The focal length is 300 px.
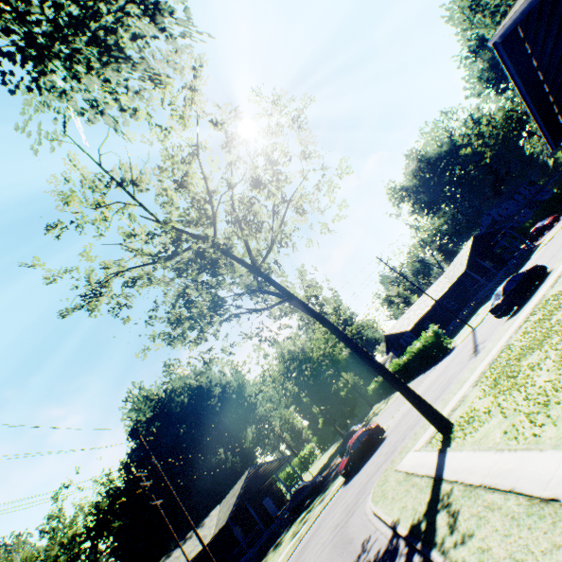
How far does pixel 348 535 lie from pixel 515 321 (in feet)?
48.4

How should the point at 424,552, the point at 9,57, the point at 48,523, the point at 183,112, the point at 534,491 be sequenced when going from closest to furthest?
the point at 534,491 → the point at 424,552 → the point at 9,57 → the point at 183,112 → the point at 48,523

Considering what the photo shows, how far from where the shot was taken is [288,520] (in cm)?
3152

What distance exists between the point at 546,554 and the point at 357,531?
34.0ft

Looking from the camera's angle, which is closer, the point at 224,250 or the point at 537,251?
the point at 224,250

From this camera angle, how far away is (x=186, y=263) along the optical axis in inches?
637

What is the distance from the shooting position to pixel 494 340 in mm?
18581

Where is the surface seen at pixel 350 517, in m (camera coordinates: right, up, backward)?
(3.46, -11.81, -15.04)

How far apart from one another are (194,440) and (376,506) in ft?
165

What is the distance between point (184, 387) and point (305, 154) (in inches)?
2085

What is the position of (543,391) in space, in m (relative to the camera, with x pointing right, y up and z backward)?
(7.68, -3.23, -8.92)

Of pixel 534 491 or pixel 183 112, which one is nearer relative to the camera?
pixel 534 491

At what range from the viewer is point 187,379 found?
191 feet

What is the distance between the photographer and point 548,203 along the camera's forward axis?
47696 mm

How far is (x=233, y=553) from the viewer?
32.2 meters

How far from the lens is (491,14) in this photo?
51.4ft

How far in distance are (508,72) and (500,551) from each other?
10.7m

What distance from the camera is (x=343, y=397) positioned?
5891cm

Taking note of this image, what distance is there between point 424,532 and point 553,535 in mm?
4243

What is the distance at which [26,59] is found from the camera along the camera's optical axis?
35.2 ft

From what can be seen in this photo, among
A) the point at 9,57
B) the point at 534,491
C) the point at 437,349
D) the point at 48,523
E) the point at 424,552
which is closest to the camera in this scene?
the point at 534,491

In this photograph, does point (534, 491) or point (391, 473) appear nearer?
point (534, 491)

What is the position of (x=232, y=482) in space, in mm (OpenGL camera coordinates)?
(-7797, -31917, -47584)
